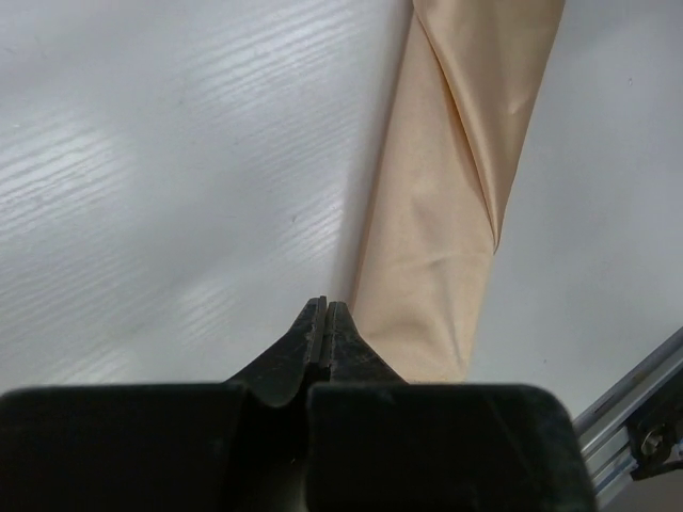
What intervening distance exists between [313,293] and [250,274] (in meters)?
0.035

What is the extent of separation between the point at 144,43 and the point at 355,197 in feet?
0.368

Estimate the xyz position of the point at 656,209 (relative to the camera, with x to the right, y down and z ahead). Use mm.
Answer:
(242, -41, 320)

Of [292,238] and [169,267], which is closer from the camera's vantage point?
[169,267]

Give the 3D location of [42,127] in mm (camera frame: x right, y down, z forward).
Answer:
(-114, -51, 155)

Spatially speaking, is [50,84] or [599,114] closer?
[50,84]

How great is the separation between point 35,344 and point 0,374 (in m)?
0.018

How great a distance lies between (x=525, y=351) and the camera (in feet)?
0.977

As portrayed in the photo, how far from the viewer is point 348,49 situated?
194mm

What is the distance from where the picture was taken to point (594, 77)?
0.260 metres

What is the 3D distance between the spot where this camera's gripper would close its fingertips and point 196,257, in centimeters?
7.5

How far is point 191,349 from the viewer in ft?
0.652

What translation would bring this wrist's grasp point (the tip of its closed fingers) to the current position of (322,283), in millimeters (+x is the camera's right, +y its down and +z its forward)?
(-5, -5, 69)

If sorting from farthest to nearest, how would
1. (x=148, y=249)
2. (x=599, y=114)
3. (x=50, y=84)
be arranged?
(x=599, y=114) > (x=148, y=249) > (x=50, y=84)

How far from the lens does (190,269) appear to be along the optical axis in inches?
7.46

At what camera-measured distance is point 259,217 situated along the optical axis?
0.644 ft

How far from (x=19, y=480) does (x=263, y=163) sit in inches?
6.81

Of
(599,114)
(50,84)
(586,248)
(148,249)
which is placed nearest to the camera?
(50,84)

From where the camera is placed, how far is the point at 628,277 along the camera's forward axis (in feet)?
1.070

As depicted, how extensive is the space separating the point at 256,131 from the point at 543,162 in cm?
18.0

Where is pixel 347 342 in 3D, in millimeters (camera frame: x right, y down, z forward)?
(1, 19, 97)

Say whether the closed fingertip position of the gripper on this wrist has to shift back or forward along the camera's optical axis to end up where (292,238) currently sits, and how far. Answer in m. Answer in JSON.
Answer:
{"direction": "forward", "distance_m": 0.056}

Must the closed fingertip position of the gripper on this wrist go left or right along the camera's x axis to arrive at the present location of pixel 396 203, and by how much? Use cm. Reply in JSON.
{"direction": "right", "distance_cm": 3.2}

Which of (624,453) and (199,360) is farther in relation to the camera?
(199,360)

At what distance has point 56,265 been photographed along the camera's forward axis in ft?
0.551

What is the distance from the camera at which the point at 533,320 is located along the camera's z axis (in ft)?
0.961

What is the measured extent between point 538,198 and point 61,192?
25.7cm
